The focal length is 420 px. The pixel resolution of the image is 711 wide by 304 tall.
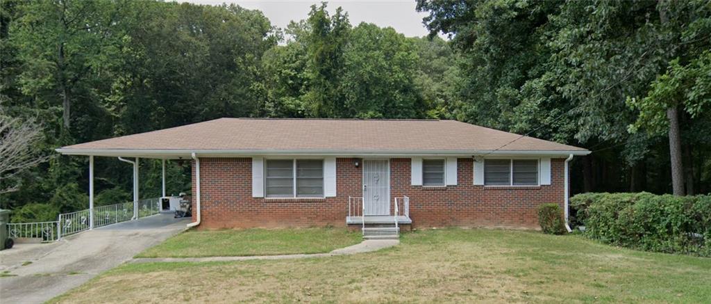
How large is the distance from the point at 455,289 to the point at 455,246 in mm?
3739

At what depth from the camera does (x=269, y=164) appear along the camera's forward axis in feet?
41.2

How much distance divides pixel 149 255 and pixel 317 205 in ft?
16.0

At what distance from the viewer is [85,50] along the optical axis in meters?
24.9

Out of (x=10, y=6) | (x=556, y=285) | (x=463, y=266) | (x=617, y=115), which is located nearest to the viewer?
(x=556, y=285)

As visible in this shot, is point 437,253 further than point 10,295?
Yes

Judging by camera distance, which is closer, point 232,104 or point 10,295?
point 10,295

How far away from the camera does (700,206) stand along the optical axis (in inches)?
354

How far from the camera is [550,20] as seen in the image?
15.8 m

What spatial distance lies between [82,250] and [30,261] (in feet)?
3.20

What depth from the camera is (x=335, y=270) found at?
750cm

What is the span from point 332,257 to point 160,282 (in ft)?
10.9

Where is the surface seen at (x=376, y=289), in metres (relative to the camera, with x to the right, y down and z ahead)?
(0.31, 2.03, 6.23)

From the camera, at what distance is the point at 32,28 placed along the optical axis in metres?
24.0

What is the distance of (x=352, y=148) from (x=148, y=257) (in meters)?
5.91

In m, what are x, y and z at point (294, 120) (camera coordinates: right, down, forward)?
(-2.34, -1.20, 16.27)

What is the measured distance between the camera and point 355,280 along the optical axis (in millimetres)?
6730

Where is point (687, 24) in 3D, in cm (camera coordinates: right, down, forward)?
(767, -296, 977)

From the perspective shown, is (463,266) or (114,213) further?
(114,213)

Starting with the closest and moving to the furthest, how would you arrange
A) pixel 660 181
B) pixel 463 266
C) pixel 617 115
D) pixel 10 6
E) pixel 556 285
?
pixel 556 285 → pixel 463 266 → pixel 617 115 → pixel 10 6 → pixel 660 181

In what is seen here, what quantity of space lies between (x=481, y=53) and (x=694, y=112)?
11.1 m

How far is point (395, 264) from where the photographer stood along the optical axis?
26.1ft

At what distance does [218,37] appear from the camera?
30.3 metres
